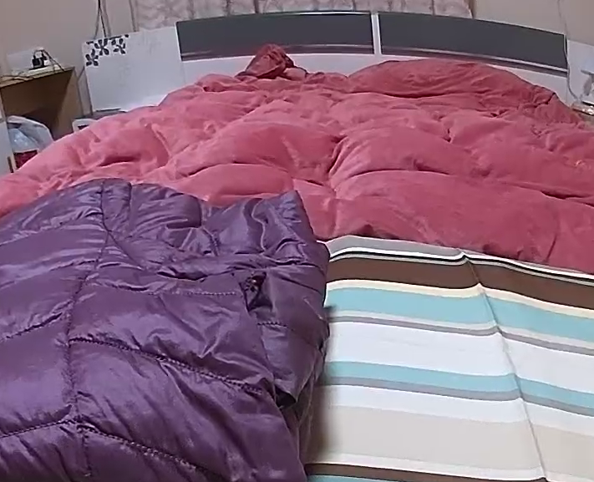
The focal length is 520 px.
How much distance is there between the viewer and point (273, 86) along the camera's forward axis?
1855mm

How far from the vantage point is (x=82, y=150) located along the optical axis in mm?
970

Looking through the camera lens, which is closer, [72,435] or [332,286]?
[72,435]

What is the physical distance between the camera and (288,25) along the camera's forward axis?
89.03 inches

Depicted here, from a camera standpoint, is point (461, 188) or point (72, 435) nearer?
point (72, 435)

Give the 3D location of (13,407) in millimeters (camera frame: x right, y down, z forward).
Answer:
(-100, 57, 155)

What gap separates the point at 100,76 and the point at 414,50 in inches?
60.73

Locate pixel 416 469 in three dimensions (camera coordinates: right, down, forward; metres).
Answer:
(0.067, 0.112, 0.243)

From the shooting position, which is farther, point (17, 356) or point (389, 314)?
point (389, 314)

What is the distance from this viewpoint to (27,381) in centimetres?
16.7

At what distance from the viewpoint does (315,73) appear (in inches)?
81.54

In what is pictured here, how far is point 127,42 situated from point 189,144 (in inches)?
69.02

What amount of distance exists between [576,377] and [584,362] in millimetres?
25

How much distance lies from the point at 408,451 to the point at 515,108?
1786mm

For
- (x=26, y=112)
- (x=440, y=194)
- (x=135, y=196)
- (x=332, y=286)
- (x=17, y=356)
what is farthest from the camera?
(x=26, y=112)

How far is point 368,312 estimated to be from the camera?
0.386 metres

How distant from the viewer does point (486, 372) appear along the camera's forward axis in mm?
321

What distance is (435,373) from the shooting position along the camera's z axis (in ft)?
1.041

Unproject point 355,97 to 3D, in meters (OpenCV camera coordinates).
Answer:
(0.213, -0.487, 1.685)

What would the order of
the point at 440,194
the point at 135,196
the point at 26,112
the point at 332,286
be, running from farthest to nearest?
the point at 26,112 → the point at 440,194 → the point at 332,286 → the point at 135,196

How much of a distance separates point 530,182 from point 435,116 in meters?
0.470

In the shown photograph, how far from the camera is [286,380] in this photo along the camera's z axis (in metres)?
0.203

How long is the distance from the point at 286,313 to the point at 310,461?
3.11 inches
